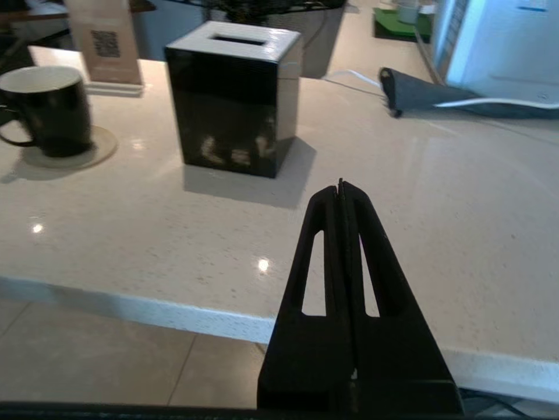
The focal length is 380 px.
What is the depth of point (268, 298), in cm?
32.4
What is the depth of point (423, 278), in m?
0.349
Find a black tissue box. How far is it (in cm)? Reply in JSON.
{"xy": [232, 62], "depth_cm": 38.1}
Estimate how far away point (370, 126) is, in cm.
58.8
